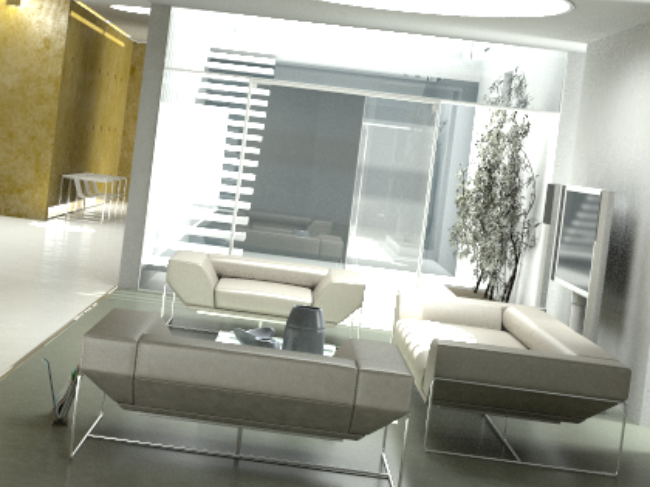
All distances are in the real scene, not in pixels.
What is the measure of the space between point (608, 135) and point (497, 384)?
4.05 m

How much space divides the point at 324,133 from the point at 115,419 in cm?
617

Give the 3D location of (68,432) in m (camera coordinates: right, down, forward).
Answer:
(-1.25, 0.92, 6.65)

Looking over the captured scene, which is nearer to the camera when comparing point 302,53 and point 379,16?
point 379,16

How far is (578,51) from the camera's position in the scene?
12866 millimetres

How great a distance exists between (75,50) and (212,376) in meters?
15.5

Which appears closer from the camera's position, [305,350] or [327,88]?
[305,350]

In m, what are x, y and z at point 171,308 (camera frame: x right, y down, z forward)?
(-1.33, 0.56, 11.84)

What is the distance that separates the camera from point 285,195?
12862 millimetres

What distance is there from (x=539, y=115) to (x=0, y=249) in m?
5.98

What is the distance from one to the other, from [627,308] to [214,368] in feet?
14.5

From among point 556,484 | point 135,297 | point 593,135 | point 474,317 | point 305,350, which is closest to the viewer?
point 556,484

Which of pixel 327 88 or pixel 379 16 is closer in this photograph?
pixel 379 16

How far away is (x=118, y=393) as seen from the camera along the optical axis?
20.3ft

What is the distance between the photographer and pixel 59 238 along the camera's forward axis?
17.3 metres

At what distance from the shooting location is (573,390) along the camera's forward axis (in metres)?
7.33

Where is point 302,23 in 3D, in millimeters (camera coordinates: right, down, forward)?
(-210, -2057, 12795)

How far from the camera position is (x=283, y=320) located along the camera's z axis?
10213 mm

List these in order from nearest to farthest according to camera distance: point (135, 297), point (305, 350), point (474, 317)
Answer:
point (305, 350), point (474, 317), point (135, 297)

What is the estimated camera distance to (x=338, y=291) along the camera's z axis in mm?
10197

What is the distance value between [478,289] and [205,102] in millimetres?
4779

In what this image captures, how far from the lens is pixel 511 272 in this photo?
14589 mm

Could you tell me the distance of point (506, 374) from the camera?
7.32 meters
